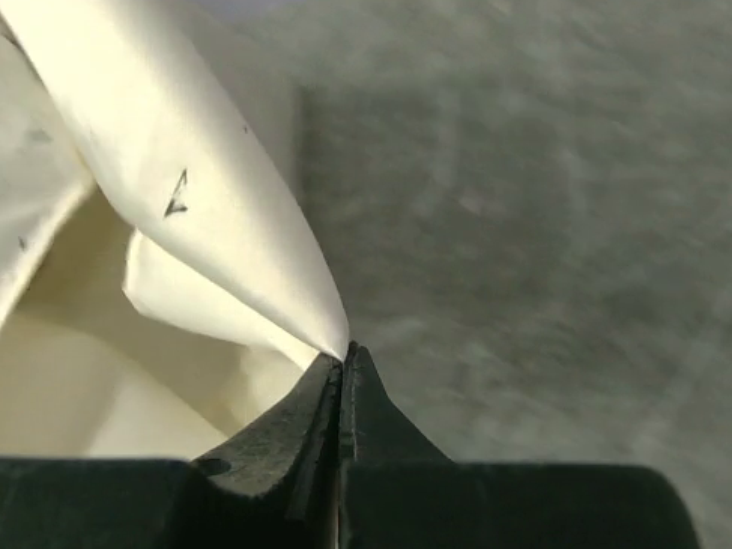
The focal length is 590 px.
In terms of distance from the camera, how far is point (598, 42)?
1.591ft

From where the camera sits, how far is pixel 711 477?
36.1 cm

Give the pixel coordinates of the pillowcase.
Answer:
[24, 155]

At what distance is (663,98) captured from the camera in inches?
17.33

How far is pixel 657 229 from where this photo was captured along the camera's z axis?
419mm

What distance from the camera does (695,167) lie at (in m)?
0.415

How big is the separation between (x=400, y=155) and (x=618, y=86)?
0.679 feet

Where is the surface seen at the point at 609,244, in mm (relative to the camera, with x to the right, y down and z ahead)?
(181, -22, 438)

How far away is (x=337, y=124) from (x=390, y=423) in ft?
1.945

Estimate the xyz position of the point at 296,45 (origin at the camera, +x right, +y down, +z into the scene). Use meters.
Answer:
(-0.086, -0.283, 0.737)

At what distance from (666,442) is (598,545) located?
40.7 centimetres

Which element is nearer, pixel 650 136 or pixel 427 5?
pixel 650 136

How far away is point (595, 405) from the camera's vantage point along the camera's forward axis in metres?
0.413

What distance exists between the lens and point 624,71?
0.466 meters

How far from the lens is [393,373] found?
0.525m

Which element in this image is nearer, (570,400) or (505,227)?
(570,400)

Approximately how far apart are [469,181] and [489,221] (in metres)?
0.046
